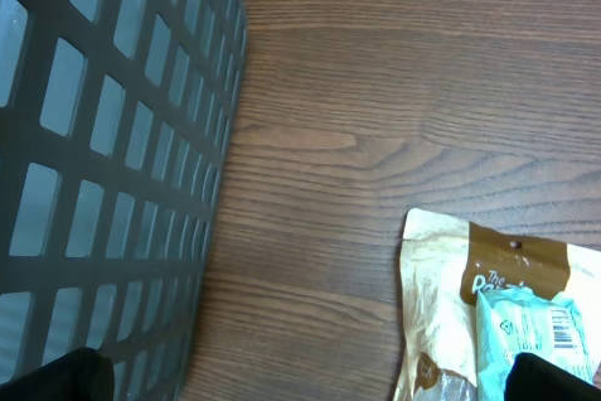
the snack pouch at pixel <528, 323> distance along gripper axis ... 12.5 cm
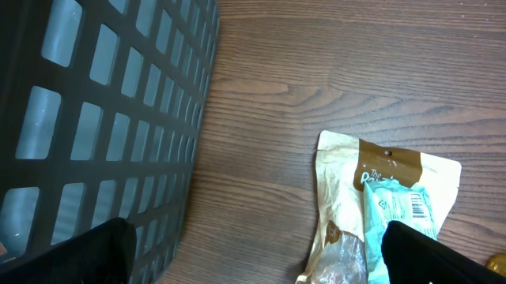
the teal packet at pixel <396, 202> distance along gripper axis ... 12.5 cm
